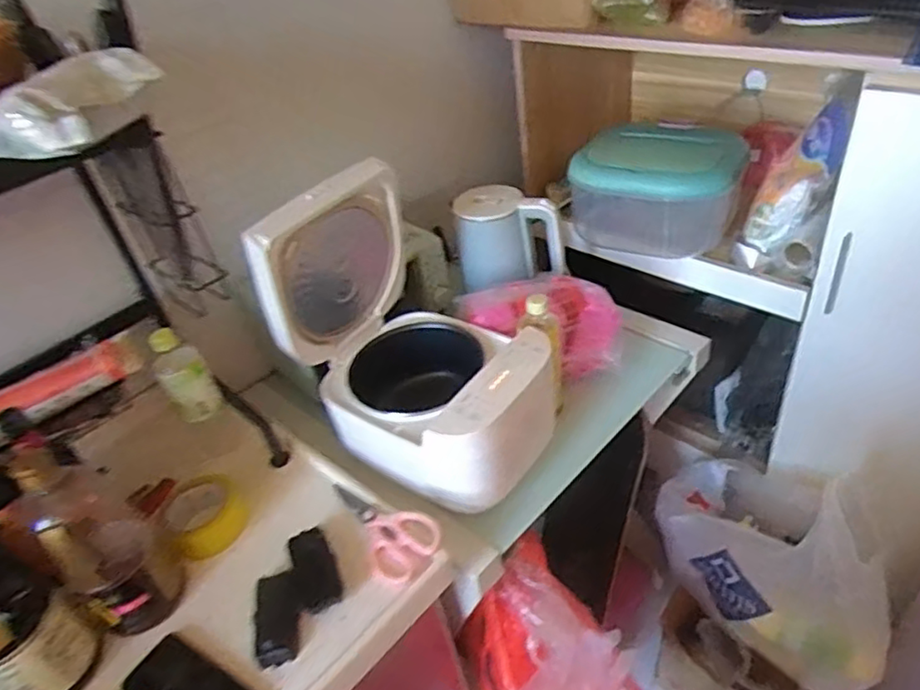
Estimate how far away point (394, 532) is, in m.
0.80
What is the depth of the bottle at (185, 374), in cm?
89.7
